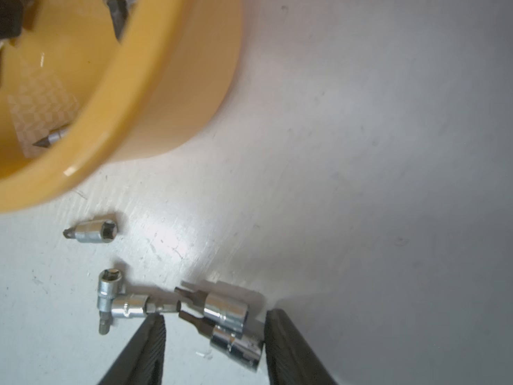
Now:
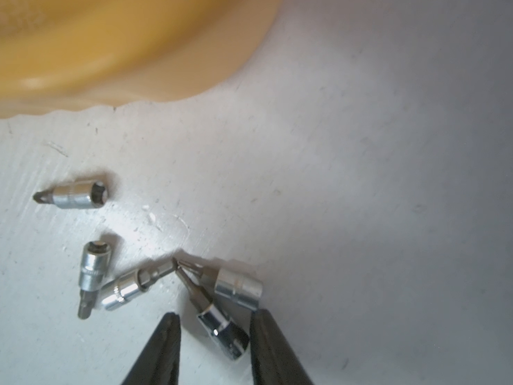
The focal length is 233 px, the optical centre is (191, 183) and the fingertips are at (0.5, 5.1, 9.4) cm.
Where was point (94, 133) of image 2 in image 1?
[104, 179]
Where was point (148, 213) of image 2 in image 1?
[149, 245]
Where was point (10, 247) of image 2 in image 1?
[50, 272]
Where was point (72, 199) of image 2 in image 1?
[88, 236]
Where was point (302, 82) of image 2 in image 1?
[270, 126]
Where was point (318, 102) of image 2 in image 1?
[286, 143]
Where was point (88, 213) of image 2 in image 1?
[103, 245]
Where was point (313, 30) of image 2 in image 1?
[276, 78]
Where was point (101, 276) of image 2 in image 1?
[113, 299]
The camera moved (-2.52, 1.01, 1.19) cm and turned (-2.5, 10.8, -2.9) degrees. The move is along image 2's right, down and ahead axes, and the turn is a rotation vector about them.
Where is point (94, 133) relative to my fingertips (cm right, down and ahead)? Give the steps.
Match in image 1: (104, 179)
Lens distortion: small
Without the rotation = (104, 179) rotated by (2.5, -10.8, 2.9) degrees = (50, 162)
Shift in x = 50 - 94 = -44 px
Pixels from centre = 50 - 191 = -141 px
Depth = (focal length · move right - pixels from centre · move ahead) / shift = (233 · (-2.52) - (-141) · 1.19) / (-44) = (-587.16 - (-167.79)) / (-44) = -419.37 / (-44) = 9.5 cm
Right of the camera = (x - centre x) · depth / focal length = (94 - 191) · 9.5 / 233 = -4.0 cm
Down from the camera = (y - centre y) · depth / focal length = (133 - 183) · 9.5 / 233 = -2.0 cm
Offset = (right, down, depth) - fingertips = (-4.0, -2.0, 9.5) - (0.5, 5.1, 9.4) = (-4.5, -7.1, 0.1) cm
Between the fingers? no
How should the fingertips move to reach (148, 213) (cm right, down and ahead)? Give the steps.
Match in image 1: (149, 245)
Lens distortion: small
Without the rotation = (149, 245) rotated by (2.5, -10.8, 2.9) degrees = (99, 234)
Shift in x = 99 - 148 = -49 px
Pixels from centre = 99 - 191 = -92 px
Depth = (focal length · move right - pixels from centre · move ahead) / shift = (233 · (-2.52) - (-92) · 1.19) / (-49) = (-587.16 - (-109.48)) / (-49) = -477.68 / (-49) = 9.7 cm
Right of the camera = (x - centre x) · depth / focal length = (148 - 191) · 9.7 / 233 = -1.8 cm
Down from the camera = (y - centre y) · depth / focal length = (213 - 183) · 9.7 / 233 = 1.2 cm
Offset = (right, down, depth) - fingertips = (-1.8, 1.2, 9.7) - (0.5, 5.1, 9.4) = (-2.3, -3.9, 0.3) cm
Between the fingers? no
